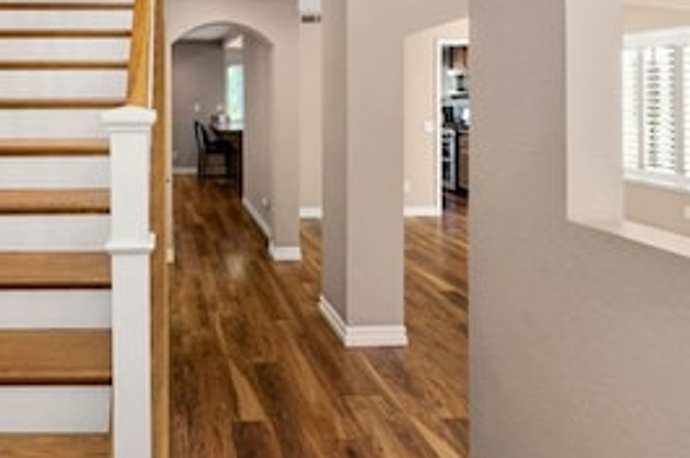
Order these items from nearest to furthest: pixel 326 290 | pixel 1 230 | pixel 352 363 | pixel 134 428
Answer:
pixel 134 428 < pixel 1 230 < pixel 352 363 < pixel 326 290

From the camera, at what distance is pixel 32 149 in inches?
105

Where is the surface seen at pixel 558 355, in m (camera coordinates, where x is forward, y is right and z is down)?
(2.06, 0.50, 0.29)

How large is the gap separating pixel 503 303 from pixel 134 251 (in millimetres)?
1199

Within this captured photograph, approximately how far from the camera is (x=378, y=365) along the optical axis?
14.2 feet

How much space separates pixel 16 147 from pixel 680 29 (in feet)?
18.7

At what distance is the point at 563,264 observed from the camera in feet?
6.60

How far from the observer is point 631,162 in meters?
7.47

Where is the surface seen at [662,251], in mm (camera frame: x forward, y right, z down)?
(1669, 606, 25)

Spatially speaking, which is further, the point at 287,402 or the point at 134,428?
the point at 287,402

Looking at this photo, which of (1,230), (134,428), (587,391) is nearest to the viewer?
(134,428)

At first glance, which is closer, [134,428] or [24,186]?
[134,428]

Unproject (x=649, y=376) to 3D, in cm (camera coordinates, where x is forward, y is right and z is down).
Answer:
(174, 59, 28)

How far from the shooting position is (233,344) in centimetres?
445

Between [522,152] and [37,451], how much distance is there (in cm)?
154

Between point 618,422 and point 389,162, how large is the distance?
2774 millimetres

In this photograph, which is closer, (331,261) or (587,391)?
(587,391)

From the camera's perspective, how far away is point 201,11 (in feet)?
20.9

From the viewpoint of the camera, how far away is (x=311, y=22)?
302 inches

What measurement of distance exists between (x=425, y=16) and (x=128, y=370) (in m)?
3.37

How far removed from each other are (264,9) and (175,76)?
6876 millimetres

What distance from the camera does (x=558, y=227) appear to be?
6.64 ft

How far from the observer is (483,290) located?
8.13ft
